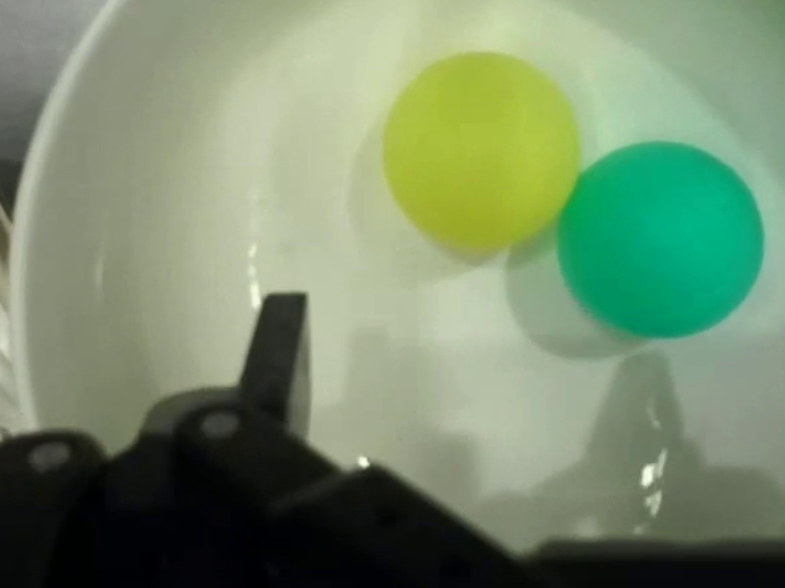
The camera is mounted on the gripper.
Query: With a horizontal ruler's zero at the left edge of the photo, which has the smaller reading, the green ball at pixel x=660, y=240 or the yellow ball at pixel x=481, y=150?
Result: the yellow ball
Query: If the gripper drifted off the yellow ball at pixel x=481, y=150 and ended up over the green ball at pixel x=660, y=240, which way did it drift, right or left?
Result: right
